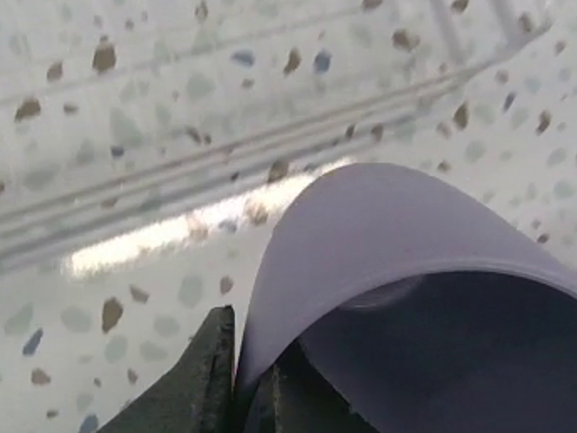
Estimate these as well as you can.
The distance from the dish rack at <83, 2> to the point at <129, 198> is 13.2 cm.
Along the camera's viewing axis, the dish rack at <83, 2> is 41.8 cm out.
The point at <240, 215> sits 42.6 cm from the camera.
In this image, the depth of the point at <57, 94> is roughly 40.4 cm.
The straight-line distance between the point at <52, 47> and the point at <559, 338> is 36.0 cm.
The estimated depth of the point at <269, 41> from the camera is 45.3 cm.
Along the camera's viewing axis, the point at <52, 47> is 40.8 cm out.
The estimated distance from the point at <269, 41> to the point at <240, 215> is 12.5 cm.
